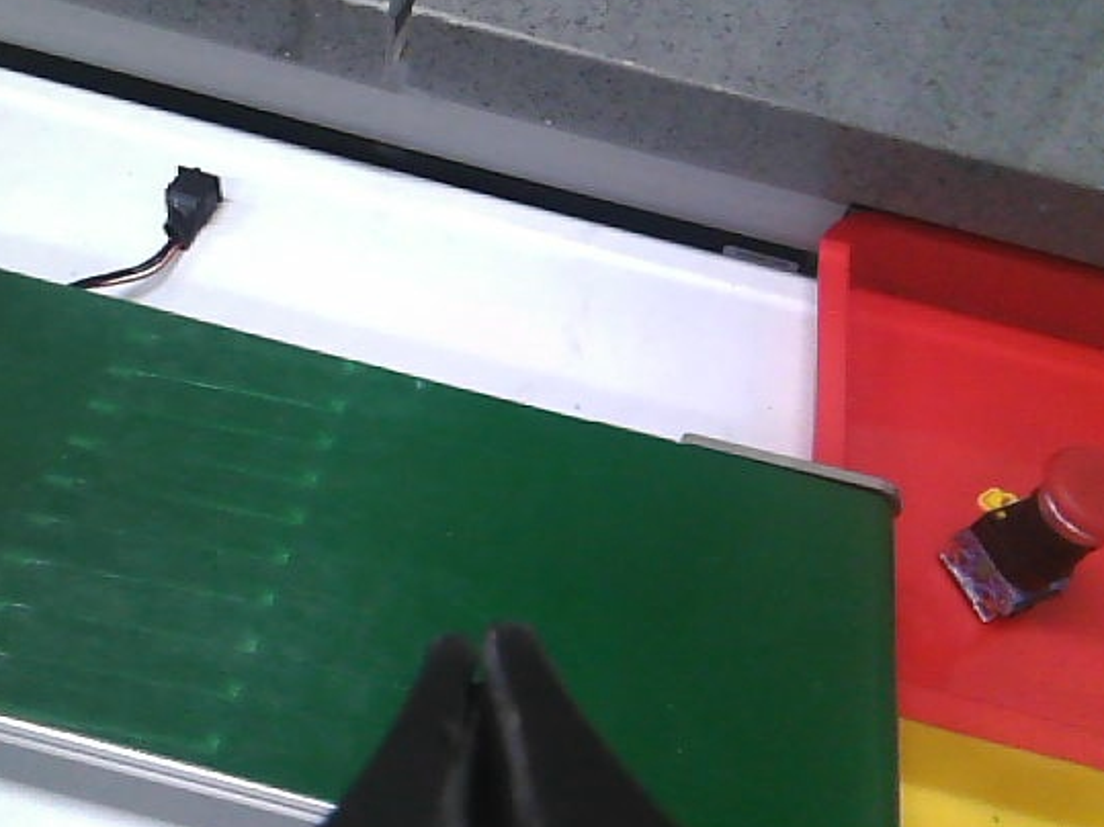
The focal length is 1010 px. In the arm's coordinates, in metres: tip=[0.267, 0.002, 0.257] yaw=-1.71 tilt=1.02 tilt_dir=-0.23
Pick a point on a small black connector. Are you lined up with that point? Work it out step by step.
Small black connector: at (195, 197)
Where the gripper would land if lowered straight down: below the image
Gap right in the image ~ -0.106 m
Gap up in the image ~ 0.330 m
Image right, in the arm's axes = (cos(yaw), sin(yaw)) = (cos(-1.71), sin(-1.71)) = (-0.139, -0.990)
Image up, in the arm's axes = (-sin(yaw), cos(yaw)) = (0.990, -0.139)
Move = gap right * image right + gap up * image up = -0.106 * (-0.139, -0.990) + 0.330 * (0.990, -0.139) = (0.341, 0.059) m
Goal = tip + move = (0.267, 0.002) + (0.341, 0.059) = (0.608, 0.061) m
Length of the move = sqrt(0.341**2 + 0.059**2) = 0.346 m
Lined up (within 0.02 m)? 0.346 >= 0.02, so no
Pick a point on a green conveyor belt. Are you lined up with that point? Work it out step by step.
Green conveyor belt: at (144, 529)
Where the gripper would land if lowered straight down: below the image
Gap right in the image ~ -0.084 m
Gap up in the image ~ 0.119 m
Image right, in the arm's axes = (cos(yaw), sin(yaw)) = (cos(-1.71), sin(-1.71)) = (-0.139, -0.990)
Image up, in the arm's axes = (-sin(yaw), cos(yaw)) = (0.990, -0.139)
Move = gap right * image right + gap up * image up = -0.084 * (-0.139, -0.990) + 0.119 * (0.990, -0.139) = (0.129, 0.067) m
Goal = tip + move = (0.267, 0.002) + (0.129, 0.067) = (0.396, 0.069) m
Length of the move = sqrt(0.129**2 + 0.067**2) = 0.145 m
Lined up (within 0.02 m)? 0.145 >= 0.02, so no
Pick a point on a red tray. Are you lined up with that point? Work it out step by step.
Red tray: at (978, 357)
Where the gripper would land if lowered straight down: below the image
Gap right in the image ~ 0.270 m
Gap up in the image ~ 0.278 m
Image right, in the arm's axes = (cos(yaw), sin(yaw)) = (cos(-1.71), sin(-1.71)) = (-0.139, -0.990)
Image up, in the arm's axes = (-sin(yaw), cos(yaw)) = (0.990, -0.139)
Move = gap right * image right + gap up * image up = 0.270 * (-0.139, -0.990) + 0.278 * (0.990, -0.139) = (0.238, -0.306) m
Goal = tip + move = (0.267, 0.002) + (0.238, -0.306) = (0.505, -0.304) m
Length of the move = sqrt(0.238**2 + (-0.306)**2) = 0.388 m
Lined up (within 0.02 m)? 0.388 >= 0.02, so no
